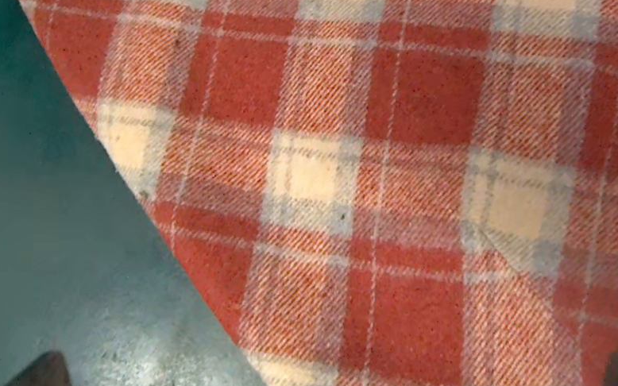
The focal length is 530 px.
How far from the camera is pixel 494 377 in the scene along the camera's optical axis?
0.233m

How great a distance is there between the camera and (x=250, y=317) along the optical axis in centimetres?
25.5

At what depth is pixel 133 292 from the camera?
274mm

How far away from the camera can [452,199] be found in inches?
9.33

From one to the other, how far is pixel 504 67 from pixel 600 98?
4.2 centimetres

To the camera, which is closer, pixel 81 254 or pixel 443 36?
pixel 443 36

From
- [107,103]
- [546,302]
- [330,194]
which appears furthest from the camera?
[107,103]

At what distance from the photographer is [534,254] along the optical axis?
228 millimetres

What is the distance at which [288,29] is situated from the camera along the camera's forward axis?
253mm

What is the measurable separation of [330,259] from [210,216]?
60mm

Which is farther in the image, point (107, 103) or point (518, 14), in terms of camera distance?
point (107, 103)

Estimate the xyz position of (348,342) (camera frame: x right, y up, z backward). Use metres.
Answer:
(0.018, -0.058, -0.247)

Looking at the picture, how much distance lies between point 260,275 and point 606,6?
0.192 metres

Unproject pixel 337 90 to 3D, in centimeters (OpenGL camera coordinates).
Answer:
(1.4, 4.6, -24.7)

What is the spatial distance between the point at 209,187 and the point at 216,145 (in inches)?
0.74

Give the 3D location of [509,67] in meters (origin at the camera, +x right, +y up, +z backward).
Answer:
(0.090, 0.053, -0.230)

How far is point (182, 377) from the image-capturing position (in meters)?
0.265

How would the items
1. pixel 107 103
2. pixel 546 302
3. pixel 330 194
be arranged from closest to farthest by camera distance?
pixel 546 302
pixel 330 194
pixel 107 103

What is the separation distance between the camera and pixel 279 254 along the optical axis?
0.256 meters

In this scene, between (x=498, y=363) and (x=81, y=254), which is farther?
(x=81, y=254)

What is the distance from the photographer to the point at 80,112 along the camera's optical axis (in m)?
0.285

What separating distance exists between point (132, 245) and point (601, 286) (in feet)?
0.694

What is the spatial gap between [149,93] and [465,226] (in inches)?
6.47
